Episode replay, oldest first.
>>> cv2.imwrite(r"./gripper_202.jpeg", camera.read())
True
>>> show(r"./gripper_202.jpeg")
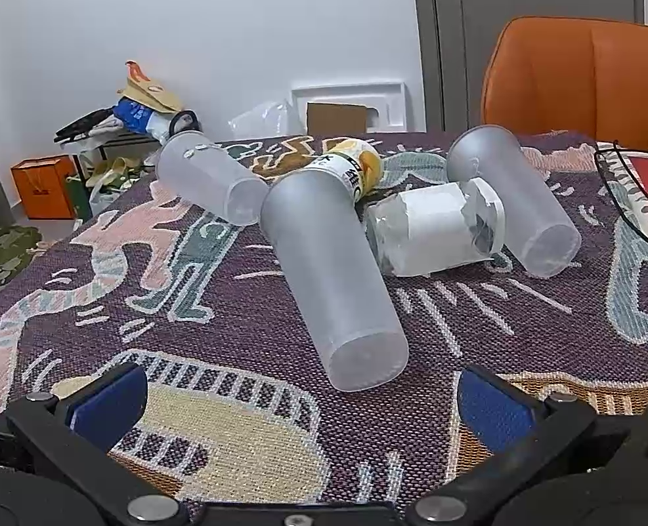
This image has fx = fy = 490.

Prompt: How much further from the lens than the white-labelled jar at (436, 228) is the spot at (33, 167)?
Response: 187 cm.

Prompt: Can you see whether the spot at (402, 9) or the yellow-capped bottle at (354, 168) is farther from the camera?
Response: I think the spot at (402, 9).

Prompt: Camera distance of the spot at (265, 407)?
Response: It's about 30 cm away.

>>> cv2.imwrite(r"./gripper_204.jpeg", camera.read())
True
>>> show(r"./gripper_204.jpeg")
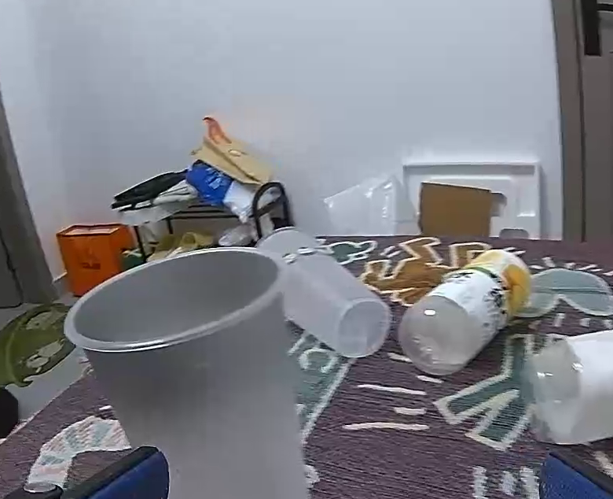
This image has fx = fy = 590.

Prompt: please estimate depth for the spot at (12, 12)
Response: Its depth is about 235 cm.

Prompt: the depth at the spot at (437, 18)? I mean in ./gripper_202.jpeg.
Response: I'd estimate 158 cm.

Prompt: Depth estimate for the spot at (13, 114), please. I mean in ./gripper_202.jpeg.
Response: That's 220 cm.

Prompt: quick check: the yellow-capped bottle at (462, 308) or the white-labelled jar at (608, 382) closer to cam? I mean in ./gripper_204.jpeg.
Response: The white-labelled jar is the nearer one.

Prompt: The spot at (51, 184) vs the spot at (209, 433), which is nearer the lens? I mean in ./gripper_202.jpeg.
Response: The spot at (209, 433) is nearer the lens.

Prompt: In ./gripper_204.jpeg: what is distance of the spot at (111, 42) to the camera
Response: Depth: 221 cm.

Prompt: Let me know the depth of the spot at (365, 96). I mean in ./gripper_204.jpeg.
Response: 190 cm.

